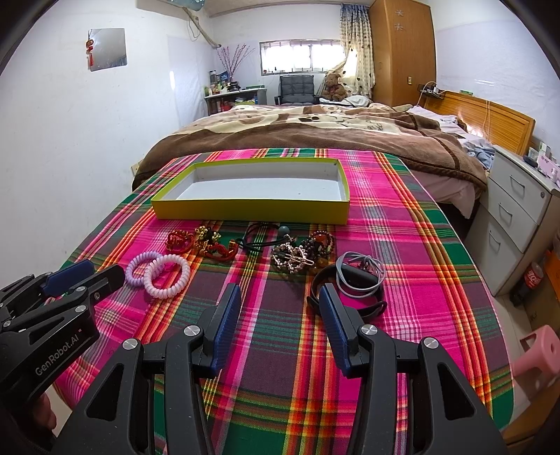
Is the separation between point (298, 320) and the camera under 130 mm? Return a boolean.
False
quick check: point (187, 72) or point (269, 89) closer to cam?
Point (187, 72)
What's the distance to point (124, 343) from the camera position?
Approximately 60 mm
